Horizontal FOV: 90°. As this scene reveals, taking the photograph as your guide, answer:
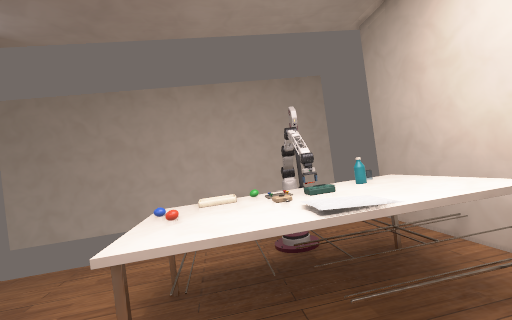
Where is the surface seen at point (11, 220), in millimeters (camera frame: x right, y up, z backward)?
(-4884, -1209, -5101)

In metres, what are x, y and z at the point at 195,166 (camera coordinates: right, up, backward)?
(-1.348, -0.145, -5.691)

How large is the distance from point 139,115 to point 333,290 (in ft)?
16.792

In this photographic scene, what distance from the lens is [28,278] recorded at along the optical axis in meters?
3.283

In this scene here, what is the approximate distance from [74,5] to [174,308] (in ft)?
10.439

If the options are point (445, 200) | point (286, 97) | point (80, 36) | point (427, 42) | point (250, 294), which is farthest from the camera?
point (286, 97)

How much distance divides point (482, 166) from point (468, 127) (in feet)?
1.296

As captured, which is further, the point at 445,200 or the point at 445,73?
the point at 445,73

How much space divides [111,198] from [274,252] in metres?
4.041

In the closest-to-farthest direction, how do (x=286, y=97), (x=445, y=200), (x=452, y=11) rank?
(x=445, y=200) < (x=452, y=11) < (x=286, y=97)

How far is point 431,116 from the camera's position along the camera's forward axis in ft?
9.542

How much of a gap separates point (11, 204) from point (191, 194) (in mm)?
3509

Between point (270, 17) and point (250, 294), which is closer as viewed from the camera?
point (250, 294)

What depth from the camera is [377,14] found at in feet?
11.684

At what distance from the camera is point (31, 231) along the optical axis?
202.75 inches

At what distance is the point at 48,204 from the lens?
5213 millimetres

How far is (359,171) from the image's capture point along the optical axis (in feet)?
7.487

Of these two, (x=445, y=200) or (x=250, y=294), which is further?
(x=250, y=294)

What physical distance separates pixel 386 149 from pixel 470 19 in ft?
5.879

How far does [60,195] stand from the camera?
17.232ft

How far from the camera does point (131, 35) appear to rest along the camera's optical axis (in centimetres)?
341.9

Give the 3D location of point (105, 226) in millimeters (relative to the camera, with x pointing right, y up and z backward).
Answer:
(-3162, -1397, -5366)

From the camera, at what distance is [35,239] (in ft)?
16.917
